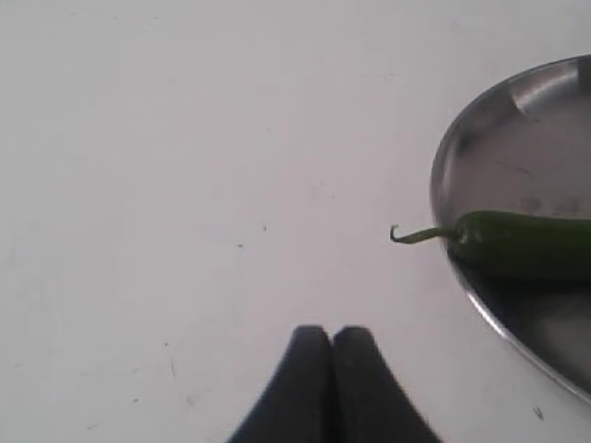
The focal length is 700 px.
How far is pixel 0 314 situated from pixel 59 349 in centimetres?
3.4

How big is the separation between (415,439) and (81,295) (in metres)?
0.237

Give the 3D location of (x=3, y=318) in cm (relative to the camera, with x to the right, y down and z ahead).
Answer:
(-11.6, 3.8, 28.9)

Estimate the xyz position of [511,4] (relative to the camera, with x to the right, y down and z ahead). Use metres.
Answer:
(0.154, -0.154, 0.489)

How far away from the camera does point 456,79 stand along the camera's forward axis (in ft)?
1.368

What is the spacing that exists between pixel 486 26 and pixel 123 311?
315 mm

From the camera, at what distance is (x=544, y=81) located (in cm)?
38.8

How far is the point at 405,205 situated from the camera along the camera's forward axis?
331 mm

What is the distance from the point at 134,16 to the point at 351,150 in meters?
0.217

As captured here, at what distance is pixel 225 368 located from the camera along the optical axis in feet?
0.873

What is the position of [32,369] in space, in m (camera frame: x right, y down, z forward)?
(-0.098, 0.055, 0.270)

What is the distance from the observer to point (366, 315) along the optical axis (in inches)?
11.11

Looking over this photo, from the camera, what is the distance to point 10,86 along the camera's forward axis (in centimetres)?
42.4

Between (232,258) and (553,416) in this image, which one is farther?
(232,258)

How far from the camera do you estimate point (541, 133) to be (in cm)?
36.6

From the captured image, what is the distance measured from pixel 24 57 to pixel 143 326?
0.248m

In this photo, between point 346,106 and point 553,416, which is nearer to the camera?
point 553,416

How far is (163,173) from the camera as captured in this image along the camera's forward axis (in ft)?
1.167

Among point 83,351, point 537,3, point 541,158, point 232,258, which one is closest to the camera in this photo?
point 83,351

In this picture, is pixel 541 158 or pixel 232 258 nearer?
pixel 232 258

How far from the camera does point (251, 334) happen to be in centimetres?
27.8

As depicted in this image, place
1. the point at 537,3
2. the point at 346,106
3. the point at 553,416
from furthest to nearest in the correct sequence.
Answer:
the point at 537,3 > the point at 346,106 > the point at 553,416

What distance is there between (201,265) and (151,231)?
0.111 feet
